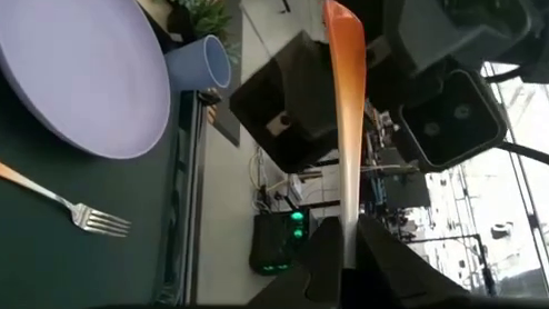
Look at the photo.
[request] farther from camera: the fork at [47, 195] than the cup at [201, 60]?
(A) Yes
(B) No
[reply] B
